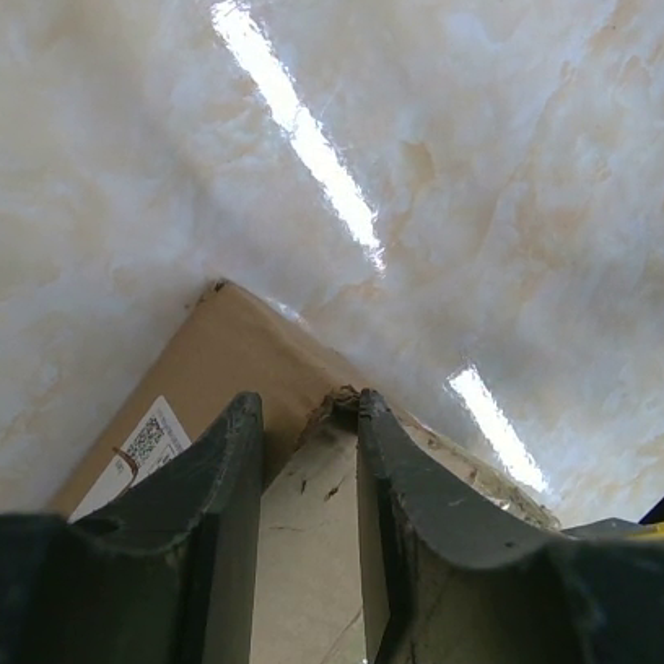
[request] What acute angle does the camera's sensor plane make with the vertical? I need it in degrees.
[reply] 58 degrees
